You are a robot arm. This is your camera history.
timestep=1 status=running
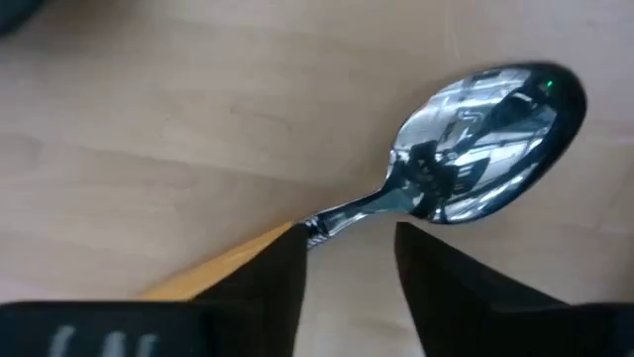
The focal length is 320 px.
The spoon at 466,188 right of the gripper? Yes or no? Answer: Yes.
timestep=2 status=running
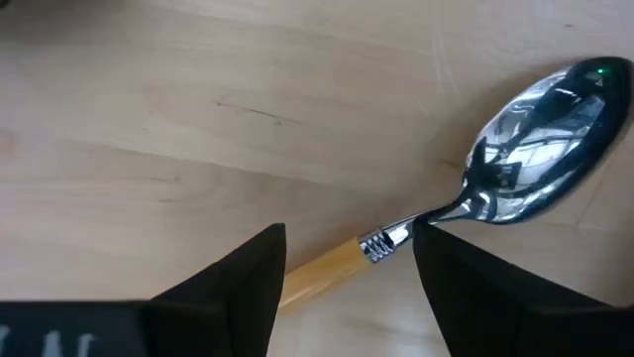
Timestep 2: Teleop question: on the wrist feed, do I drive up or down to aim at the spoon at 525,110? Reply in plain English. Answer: Up from the camera's view.
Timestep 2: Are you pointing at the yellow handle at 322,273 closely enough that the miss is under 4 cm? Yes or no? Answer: Yes.
